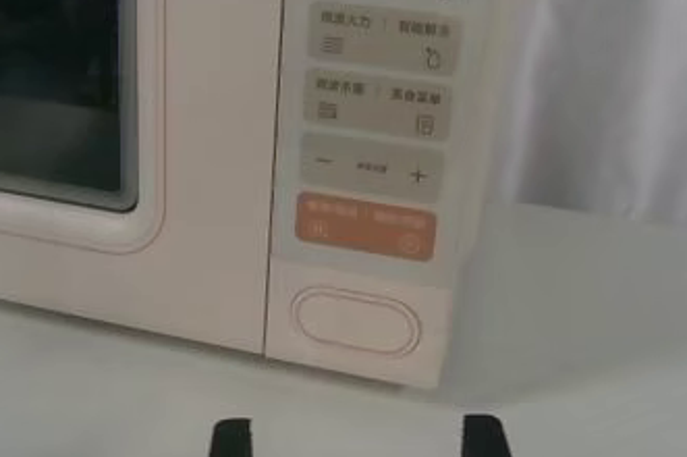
the button at column 341, row 316 length:
0.056 meters
the button at column 341, row 316 depth (from camera):
0.359 meters
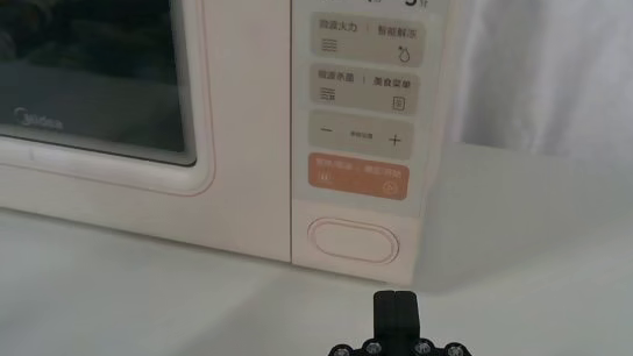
the button at column 347, row 240 depth (from camera):
0.287 meters
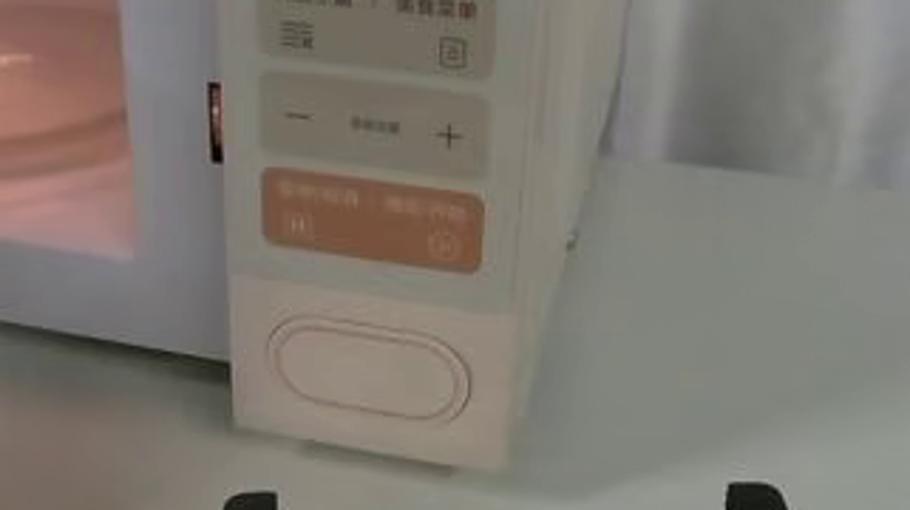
the button at column 398, row 372 depth (from camera):
0.306 meters
